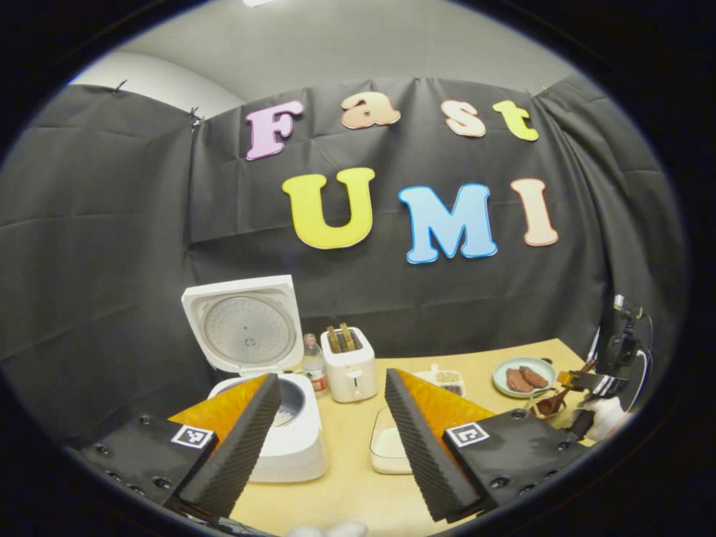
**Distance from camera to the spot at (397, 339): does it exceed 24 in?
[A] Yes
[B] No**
A

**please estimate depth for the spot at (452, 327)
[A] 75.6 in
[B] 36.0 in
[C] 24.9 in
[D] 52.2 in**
B

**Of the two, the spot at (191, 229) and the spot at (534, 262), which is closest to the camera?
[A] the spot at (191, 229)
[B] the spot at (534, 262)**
B

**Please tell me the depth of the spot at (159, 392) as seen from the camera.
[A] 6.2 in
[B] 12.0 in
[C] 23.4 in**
C

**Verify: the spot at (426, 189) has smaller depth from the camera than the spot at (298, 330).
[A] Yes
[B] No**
B

